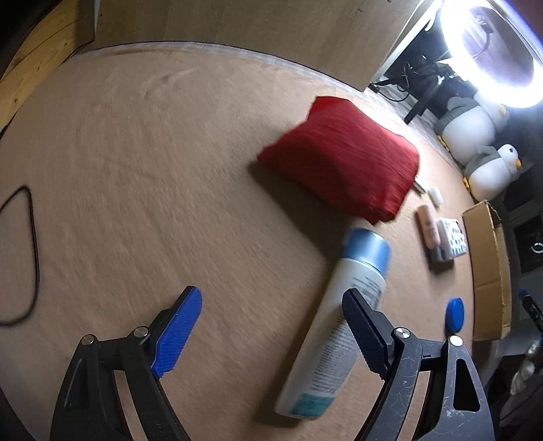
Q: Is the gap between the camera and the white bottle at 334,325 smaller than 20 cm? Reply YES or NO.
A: YES
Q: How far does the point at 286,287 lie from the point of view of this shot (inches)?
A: 5.5 in
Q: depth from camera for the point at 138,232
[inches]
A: 4.7 in
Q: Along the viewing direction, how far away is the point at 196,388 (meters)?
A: 0.097 m
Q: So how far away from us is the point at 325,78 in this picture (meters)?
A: 0.277 m
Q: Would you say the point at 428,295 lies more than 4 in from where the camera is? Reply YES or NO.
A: YES
